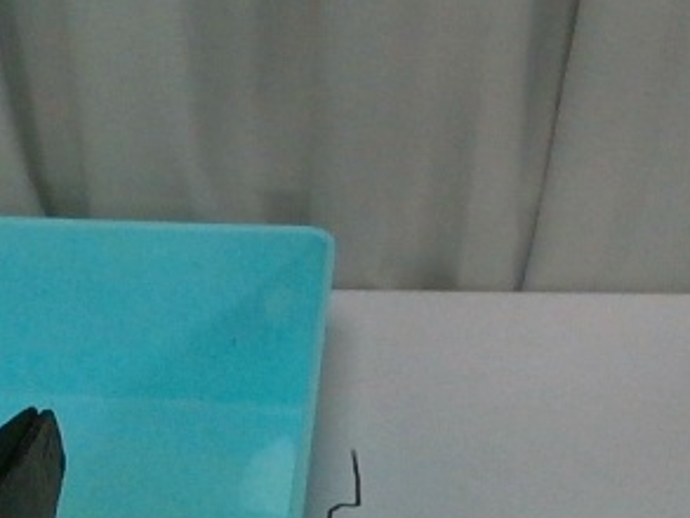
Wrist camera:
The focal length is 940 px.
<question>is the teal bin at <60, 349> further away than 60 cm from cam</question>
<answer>No.</answer>
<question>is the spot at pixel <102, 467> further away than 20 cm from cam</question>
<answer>Yes.</answer>
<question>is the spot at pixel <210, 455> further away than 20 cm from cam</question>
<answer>Yes.</answer>
